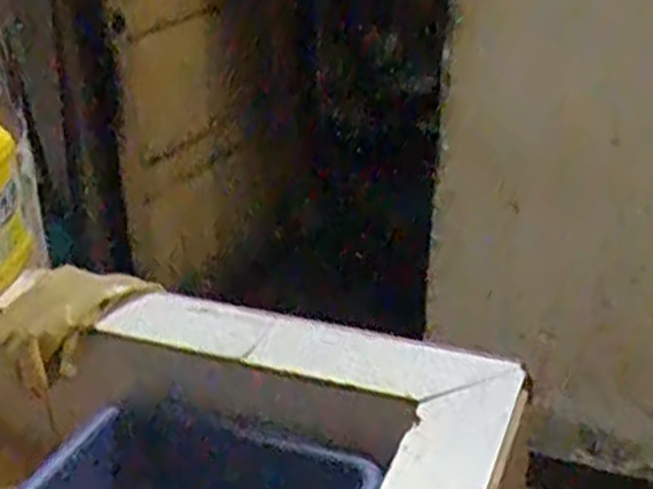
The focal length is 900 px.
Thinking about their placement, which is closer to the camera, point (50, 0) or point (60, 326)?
point (60, 326)

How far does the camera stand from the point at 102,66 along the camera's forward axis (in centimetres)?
119.7

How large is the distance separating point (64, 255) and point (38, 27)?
1.171ft

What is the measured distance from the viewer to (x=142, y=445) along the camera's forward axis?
3.428 feet

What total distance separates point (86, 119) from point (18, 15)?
17.1 centimetres

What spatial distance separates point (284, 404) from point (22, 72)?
63.4 cm

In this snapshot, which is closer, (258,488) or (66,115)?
(258,488)

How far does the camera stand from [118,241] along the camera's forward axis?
4.404ft

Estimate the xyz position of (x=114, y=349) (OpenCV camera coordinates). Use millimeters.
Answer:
(-250, 124, 1052)

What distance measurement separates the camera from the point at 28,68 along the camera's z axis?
1279mm

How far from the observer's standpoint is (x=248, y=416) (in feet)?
3.313

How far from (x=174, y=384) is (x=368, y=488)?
25.1cm

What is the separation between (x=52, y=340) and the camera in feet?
3.489

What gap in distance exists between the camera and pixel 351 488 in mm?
976

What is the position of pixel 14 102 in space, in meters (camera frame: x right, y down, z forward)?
(-0.441, -0.201, 1.259)

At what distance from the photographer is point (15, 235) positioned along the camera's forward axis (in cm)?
115.1

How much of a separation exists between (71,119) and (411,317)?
567mm

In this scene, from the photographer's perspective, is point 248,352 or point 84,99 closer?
point 248,352

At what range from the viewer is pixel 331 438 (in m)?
0.999

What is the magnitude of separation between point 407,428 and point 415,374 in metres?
0.060

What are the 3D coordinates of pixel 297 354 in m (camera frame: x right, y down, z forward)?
(-0.032, 0.122, 0.989)
